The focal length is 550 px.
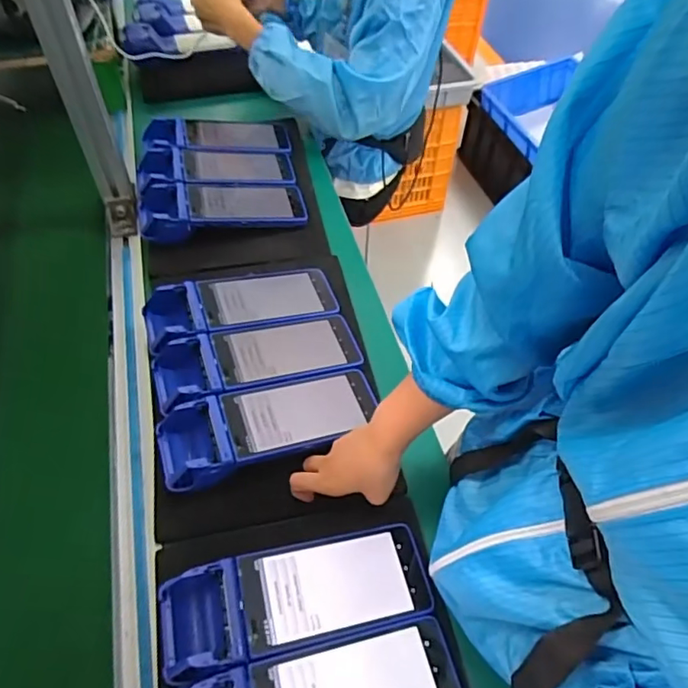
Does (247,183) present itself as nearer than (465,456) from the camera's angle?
No

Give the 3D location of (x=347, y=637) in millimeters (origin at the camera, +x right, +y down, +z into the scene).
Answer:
(3, 239, 451)

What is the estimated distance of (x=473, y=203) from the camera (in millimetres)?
2014

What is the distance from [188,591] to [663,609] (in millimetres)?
387

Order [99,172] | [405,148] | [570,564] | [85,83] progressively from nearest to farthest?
[570,564] < [85,83] < [99,172] < [405,148]

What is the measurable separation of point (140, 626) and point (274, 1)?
3.391ft

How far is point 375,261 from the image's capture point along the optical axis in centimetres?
172.8

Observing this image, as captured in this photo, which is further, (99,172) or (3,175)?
(3,175)

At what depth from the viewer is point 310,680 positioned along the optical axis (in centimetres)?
42.7

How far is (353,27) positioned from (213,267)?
17.52 inches

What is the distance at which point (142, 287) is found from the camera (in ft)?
2.298

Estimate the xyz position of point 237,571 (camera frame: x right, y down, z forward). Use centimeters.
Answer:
(-9.0, 19.2, 46.5)

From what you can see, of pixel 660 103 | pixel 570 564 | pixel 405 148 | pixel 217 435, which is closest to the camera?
pixel 660 103

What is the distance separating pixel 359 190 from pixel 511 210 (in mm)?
839

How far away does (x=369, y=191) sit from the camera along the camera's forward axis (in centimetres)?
116.0

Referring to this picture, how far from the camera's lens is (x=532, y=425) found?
0.380 meters

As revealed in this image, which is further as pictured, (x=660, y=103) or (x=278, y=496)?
(x=278, y=496)

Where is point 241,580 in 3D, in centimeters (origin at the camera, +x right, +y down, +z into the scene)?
(-8.6, 19.7, 46.1)

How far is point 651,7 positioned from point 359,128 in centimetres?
64.0

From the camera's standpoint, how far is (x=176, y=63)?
3.127ft

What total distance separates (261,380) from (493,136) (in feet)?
5.230

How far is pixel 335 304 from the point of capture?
680 mm

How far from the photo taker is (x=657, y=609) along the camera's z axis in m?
0.220
